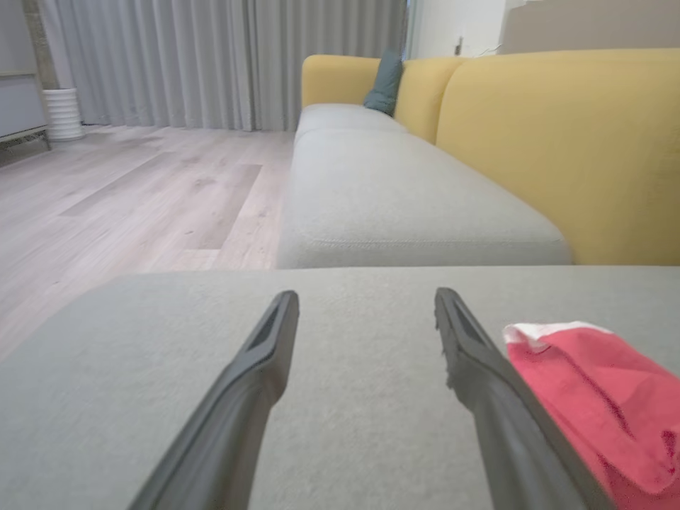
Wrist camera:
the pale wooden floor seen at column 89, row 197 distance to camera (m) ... 1.69
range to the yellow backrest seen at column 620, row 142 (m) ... 0.59
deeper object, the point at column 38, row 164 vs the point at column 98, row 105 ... point at column 98, row 105
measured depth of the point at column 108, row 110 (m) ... 3.42
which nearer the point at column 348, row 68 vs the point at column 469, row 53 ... point at column 469, row 53
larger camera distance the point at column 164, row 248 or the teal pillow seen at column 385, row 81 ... teal pillow seen at column 385, row 81
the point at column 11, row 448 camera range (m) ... 0.22
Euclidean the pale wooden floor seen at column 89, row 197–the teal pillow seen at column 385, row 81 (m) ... 1.79
